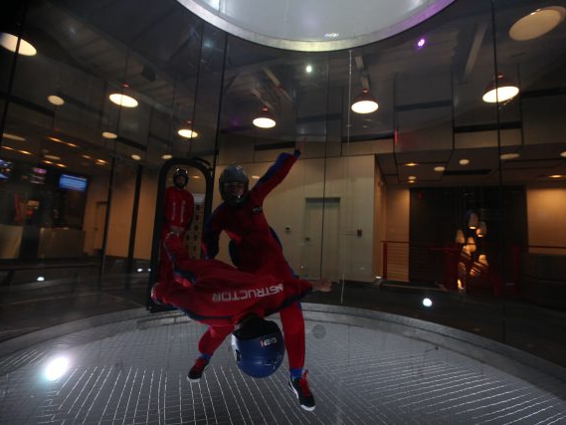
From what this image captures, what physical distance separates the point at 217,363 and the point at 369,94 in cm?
563

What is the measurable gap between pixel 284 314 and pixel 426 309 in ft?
14.7

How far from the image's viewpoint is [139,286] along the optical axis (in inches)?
220

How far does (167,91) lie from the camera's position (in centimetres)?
567

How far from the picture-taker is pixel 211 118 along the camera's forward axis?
5.94m

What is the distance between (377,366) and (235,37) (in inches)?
173

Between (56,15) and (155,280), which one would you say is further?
(56,15)

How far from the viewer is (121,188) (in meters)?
5.16

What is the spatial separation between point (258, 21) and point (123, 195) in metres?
3.85

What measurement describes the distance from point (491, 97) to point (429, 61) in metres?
1.68

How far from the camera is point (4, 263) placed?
5.43 meters

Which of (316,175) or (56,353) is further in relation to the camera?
(316,175)

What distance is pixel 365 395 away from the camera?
1942mm

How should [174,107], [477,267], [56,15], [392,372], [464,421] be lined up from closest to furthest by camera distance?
[464,421]
[392,372]
[56,15]
[174,107]
[477,267]

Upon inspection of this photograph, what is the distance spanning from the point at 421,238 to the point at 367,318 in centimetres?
766

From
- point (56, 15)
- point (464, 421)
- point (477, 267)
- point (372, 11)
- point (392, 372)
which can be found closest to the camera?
point (464, 421)

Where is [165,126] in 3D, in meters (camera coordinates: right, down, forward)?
(-2.55, -1.88, 5.84)

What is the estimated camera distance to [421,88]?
6381 mm

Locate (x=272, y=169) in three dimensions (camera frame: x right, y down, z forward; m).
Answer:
(-0.07, -0.31, 1.91)

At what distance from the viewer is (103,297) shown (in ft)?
15.2

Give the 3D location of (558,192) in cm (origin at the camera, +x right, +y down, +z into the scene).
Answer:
(714, -52, 653)

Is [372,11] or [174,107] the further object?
[174,107]

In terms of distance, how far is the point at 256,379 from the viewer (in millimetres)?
2087
